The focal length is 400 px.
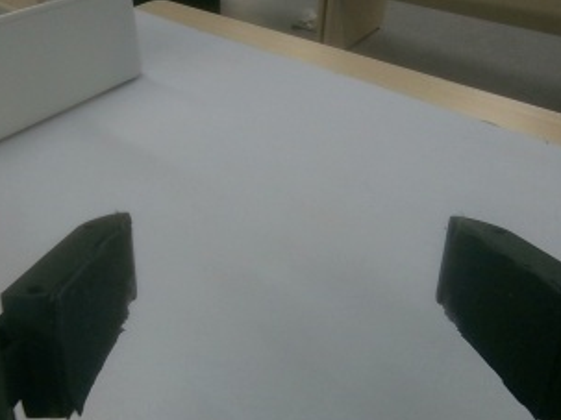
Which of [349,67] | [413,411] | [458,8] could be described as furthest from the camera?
[458,8]

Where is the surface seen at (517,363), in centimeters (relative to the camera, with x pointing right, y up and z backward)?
(4.4, -2.9, -7.8)

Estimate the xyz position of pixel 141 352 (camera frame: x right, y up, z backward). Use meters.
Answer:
(-0.072, -0.074, -0.204)

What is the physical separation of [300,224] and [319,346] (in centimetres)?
8.6

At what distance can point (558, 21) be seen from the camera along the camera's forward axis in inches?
53.32

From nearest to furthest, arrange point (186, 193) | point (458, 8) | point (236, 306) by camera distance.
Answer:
1. point (236, 306)
2. point (186, 193)
3. point (458, 8)

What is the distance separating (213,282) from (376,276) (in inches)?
3.79

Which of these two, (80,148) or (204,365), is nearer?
(204,365)

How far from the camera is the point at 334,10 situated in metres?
1.799

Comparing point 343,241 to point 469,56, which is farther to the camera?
point 469,56

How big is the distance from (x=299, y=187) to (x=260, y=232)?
0.170 feet

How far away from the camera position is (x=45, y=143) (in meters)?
0.325

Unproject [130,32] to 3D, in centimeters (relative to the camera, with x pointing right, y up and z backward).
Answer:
(-14.3, 17.0, -37.1)

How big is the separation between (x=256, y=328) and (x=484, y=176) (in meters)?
0.208

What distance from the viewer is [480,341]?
88mm

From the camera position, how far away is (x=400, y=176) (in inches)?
12.10

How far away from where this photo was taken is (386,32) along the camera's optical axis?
2204 millimetres

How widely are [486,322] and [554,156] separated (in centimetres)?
30.2

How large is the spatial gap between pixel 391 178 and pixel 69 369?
0.893 ft

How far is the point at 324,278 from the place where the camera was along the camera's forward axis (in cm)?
24.1

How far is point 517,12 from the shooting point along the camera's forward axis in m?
1.396

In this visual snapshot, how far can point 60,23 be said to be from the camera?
0.315 metres

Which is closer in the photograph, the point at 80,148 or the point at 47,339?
the point at 47,339
